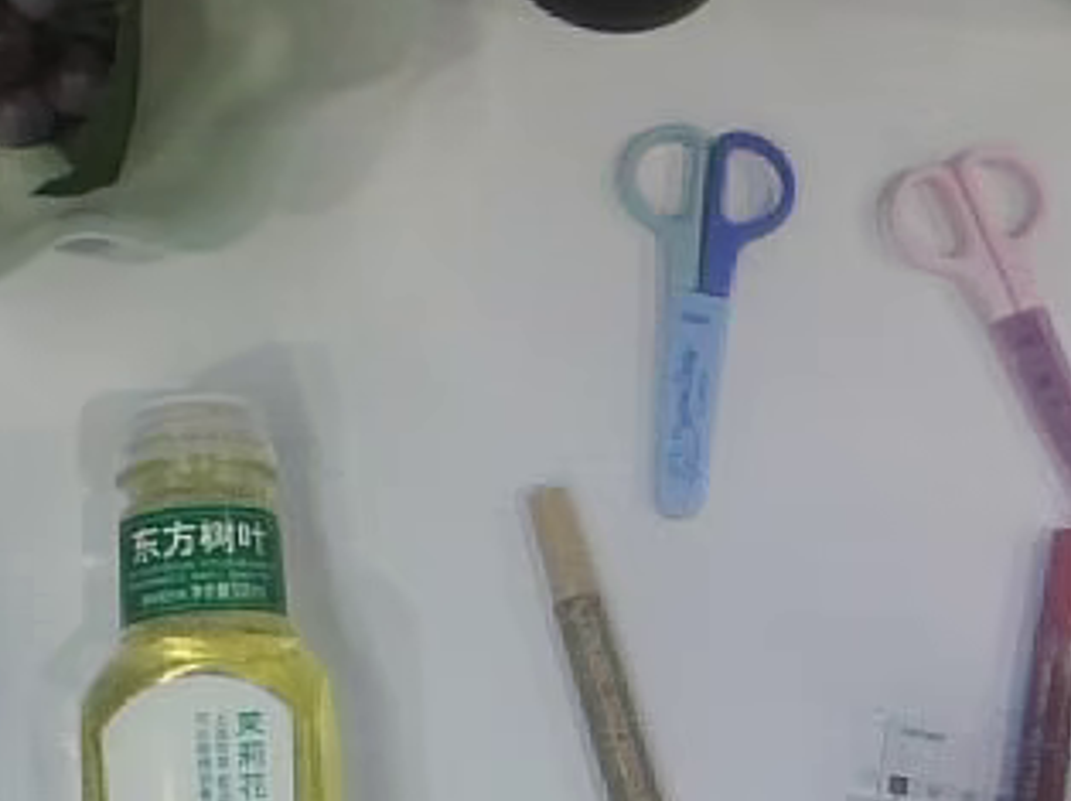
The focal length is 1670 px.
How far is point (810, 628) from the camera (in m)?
0.481
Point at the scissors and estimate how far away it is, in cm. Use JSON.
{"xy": [704, 247], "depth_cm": 49.8}
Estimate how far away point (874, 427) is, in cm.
49.8
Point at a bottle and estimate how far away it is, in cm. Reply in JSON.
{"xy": [209, 714], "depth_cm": 39.4}
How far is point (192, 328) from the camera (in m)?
0.478
